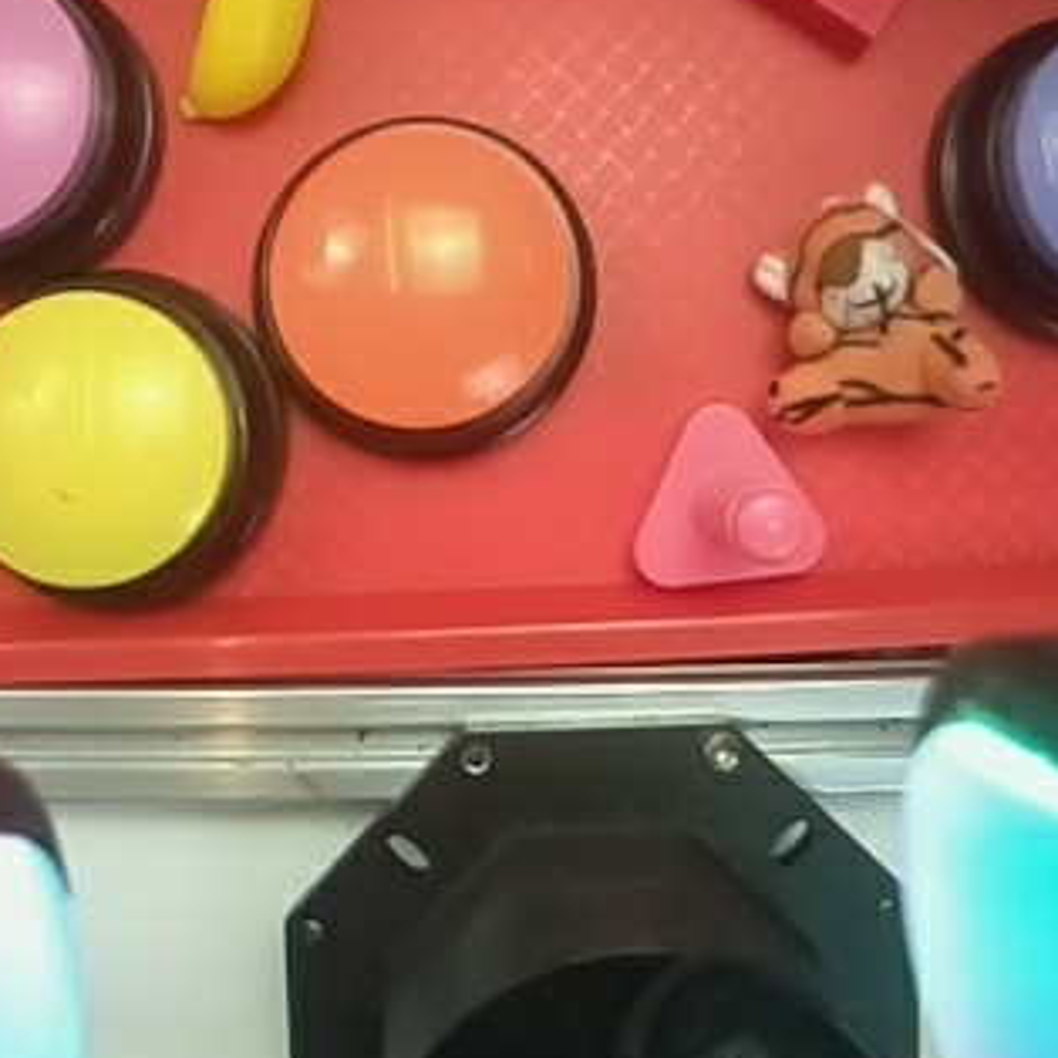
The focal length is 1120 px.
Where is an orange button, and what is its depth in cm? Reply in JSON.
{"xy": [422, 281], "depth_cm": 26.1}
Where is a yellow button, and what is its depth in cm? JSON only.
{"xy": [99, 436], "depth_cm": 25.5}
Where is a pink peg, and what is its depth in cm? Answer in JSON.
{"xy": [729, 513], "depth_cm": 25.5}
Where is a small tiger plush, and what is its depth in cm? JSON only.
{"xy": [864, 308], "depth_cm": 26.2}
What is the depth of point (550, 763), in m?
0.27
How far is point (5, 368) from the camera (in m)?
0.26
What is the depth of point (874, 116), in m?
0.29
